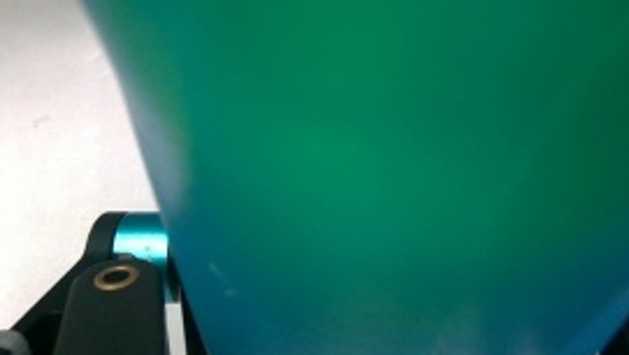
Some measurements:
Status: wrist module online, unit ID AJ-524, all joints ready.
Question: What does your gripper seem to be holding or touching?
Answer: Possibly a smooth green and blue object, though contact isn't clear

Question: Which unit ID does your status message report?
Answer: AJ-524

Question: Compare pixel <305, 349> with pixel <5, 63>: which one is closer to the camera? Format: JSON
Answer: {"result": "pixel <305, 349>"}

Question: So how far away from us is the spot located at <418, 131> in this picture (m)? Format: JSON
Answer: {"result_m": 0.043}

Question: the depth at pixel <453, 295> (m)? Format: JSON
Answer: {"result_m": 0.056}

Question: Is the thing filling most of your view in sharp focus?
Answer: No, it's blurry

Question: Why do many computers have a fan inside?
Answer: A fan moves air over the hot parts to keep them from overheating.

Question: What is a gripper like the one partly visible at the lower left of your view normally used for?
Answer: It is used for grasping and moving objects.

